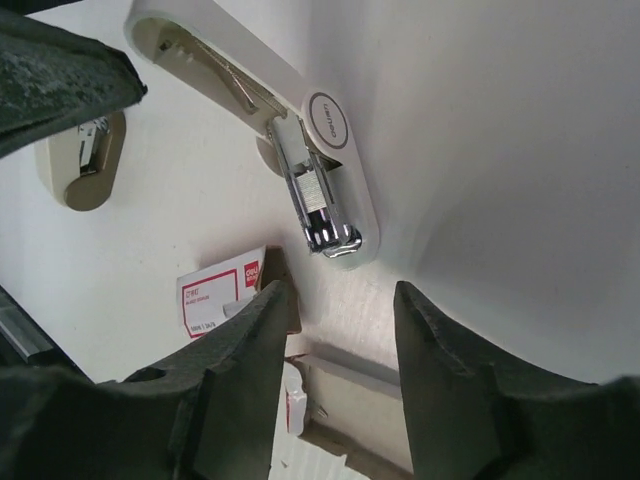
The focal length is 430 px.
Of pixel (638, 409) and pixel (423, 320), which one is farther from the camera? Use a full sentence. Ranking pixel (423, 320) and pixel (638, 409) by depth, the farther comes out as pixel (423, 320).
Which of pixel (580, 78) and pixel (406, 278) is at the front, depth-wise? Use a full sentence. Pixel (580, 78) and pixel (406, 278) differ in depth, and the closer of them is pixel (580, 78).
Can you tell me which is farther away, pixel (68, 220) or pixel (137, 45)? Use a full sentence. Out of pixel (68, 220) and pixel (137, 45), the one further from the camera is pixel (68, 220).
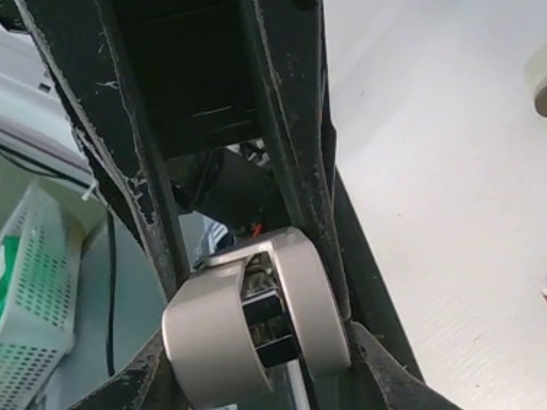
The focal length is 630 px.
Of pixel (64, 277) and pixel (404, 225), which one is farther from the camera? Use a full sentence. Ranking pixel (404, 225) and pixel (64, 277) by depth, the farther comes out as pixel (64, 277).
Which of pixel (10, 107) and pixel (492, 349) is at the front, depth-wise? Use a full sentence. Pixel (10, 107) and pixel (492, 349) differ in depth, and the closer of them is pixel (492, 349).
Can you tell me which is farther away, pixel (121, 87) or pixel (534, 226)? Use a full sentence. Out of pixel (121, 87) and pixel (534, 226), the one further from the camera is pixel (534, 226).
